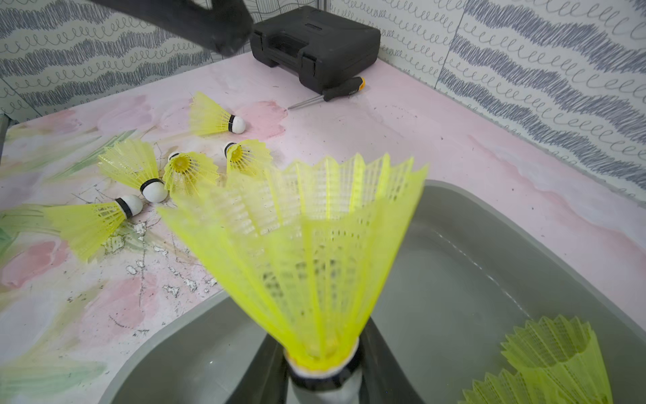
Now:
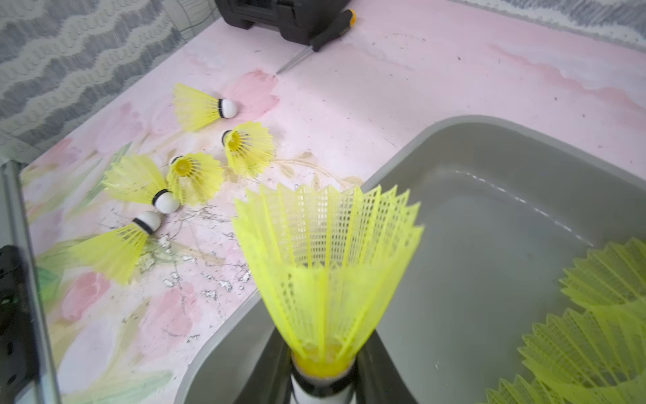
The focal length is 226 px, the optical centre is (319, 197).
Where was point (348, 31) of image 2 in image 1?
[356, 93]
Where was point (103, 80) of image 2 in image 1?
[126, 70]
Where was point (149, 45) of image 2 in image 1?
[180, 54]
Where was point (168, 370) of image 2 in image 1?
[102, 362]
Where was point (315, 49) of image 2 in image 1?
[325, 99]
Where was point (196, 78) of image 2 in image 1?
[215, 93]
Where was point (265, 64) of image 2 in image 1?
[280, 99]
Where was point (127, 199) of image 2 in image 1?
[116, 178]
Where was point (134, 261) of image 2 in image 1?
[101, 240]
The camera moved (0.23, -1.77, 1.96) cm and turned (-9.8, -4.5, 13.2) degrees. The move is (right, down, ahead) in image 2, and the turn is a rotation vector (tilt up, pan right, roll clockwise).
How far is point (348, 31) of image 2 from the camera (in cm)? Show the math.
In image 1: (356, 93)
Lens distortion: small, but non-square pixels can throw off triangulation
Depth by eye: about 38.7 cm
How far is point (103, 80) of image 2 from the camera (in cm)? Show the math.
In image 1: (126, 70)
Lens distortion: small, but non-square pixels can throw off triangulation
Depth by eye: about 45.4 cm
